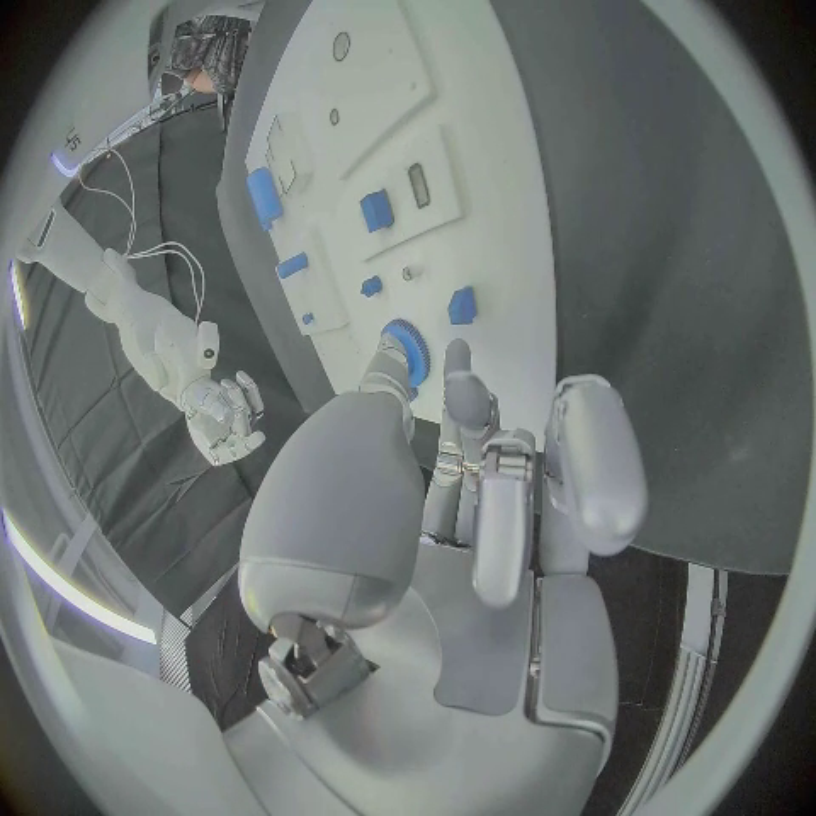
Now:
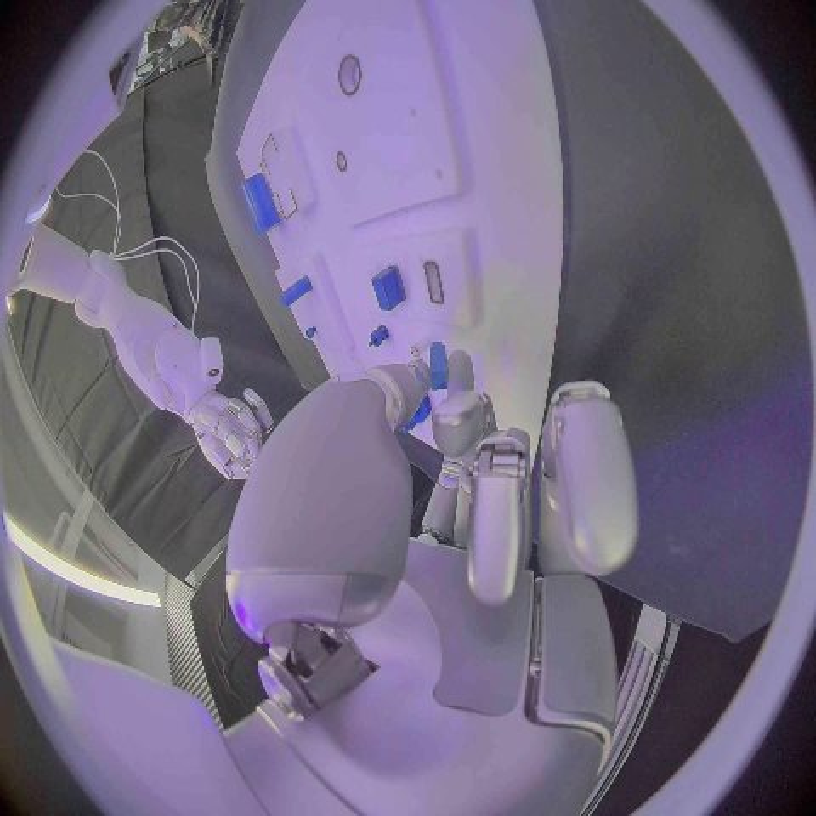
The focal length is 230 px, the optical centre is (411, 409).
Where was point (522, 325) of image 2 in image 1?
[509, 195]
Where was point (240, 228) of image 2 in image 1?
[244, 241]
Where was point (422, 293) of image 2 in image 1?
[409, 203]
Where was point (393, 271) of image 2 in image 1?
[381, 193]
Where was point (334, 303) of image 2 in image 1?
[328, 273]
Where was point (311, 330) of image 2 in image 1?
[308, 317]
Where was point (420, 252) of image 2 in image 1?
[404, 162]
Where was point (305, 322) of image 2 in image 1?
[301, 309]
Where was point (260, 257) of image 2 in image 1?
[262, 264]
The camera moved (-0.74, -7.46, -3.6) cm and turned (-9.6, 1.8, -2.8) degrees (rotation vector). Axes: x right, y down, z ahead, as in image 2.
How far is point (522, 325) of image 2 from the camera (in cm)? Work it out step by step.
Same point in image 1: (509, 195)
Lens distortion: too large to triangulate
Depth: about 12.7 cm
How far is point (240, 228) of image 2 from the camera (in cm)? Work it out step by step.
Same point in image 1: (244, 241)
Lens distortion: too large to triangulate
Depth: about 36.2 cm
